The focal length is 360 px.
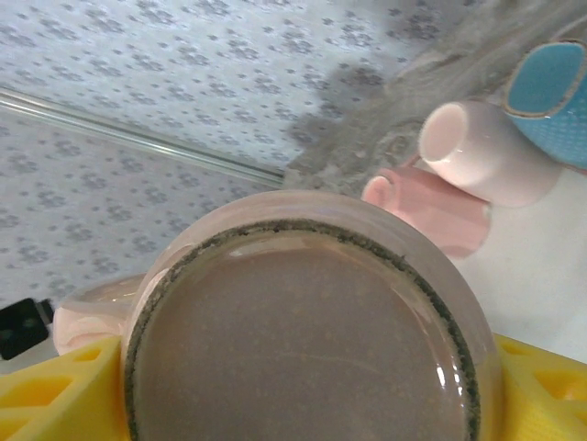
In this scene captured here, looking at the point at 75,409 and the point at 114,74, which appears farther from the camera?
the point at 114,74

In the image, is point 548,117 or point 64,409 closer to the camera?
point 64,409

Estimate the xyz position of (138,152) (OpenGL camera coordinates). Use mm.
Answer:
(-361, 157, -826)

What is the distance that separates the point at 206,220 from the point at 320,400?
4.5cm

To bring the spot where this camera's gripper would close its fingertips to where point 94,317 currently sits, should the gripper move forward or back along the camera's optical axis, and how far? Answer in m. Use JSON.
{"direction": "forward", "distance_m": 0.021}

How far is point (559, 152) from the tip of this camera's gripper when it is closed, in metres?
0.252

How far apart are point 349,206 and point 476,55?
44.7 centimetres

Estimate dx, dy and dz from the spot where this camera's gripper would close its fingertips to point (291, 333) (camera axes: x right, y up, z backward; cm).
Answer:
(-0.2, 1.2, 2.0)

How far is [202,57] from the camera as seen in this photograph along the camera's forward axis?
0.577 m

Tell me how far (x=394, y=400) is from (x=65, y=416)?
0.062 metres

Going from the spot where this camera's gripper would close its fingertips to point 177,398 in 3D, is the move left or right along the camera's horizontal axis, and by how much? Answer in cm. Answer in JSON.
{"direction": "left", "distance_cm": 2.6}

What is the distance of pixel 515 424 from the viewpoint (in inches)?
2.78

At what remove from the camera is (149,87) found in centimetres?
66.6

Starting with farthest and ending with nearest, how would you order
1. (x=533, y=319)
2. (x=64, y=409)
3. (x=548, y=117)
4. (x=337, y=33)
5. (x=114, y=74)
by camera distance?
(x=114, y=74) → (x=337, y=33) → (x=533, y=319) → (x=548, y=117) → (x=64, y=409)

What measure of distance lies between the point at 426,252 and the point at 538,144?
243 mm

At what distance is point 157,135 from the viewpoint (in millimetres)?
827

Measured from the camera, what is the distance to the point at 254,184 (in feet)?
3.085

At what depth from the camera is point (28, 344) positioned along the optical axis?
300 millimetres

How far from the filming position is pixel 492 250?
0.347 m

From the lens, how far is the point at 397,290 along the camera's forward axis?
6.9cm

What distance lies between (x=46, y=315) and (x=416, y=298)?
0.357 m

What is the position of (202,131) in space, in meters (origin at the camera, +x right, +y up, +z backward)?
(-0.208, 0.200, -0.804)

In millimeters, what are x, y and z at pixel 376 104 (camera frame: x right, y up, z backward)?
(136, 194, -596)

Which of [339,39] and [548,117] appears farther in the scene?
[339,39]

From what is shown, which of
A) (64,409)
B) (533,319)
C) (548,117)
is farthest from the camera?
(533,319)

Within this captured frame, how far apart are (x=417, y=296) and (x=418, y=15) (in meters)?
0.497

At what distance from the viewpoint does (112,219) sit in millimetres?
771
